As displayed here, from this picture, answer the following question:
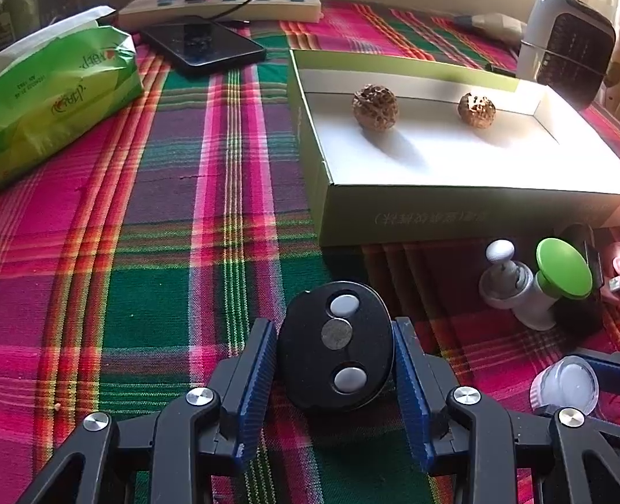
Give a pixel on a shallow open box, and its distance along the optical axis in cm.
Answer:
(477, 191), 14.4 cm

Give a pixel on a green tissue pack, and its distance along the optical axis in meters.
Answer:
(48,98), 0.165 meters

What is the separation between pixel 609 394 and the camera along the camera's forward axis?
0.118 meters

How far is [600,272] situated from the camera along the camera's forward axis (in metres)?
0.138

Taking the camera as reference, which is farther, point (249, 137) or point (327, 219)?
point (249, 137)

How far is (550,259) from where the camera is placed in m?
0.129

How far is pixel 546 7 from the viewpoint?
0.240 m

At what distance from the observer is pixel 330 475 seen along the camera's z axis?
102 mm

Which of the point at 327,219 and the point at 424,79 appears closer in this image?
the point at 327,219

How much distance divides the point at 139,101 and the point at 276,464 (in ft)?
0.802

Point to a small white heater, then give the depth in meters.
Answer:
(567,46), 0.257 meters

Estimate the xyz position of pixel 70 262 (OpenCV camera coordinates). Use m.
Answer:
(-0.112, 0.006, 0.139)

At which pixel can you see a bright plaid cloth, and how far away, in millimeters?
[193, 249], 152 millimeters

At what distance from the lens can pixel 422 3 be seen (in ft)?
1.629

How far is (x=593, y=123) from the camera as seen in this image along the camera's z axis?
325mm

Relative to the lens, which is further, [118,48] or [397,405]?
[118,48]

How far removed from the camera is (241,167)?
0.187 meters

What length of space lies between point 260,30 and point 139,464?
39.0 cm

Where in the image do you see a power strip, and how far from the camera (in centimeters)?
[222, 8], 34.1 centimeters

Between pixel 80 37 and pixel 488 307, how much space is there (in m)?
0.302

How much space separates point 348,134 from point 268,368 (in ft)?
0.519

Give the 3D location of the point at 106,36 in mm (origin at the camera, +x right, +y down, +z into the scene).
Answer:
(-152, -154, 194)

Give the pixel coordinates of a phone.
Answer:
(205, 46)
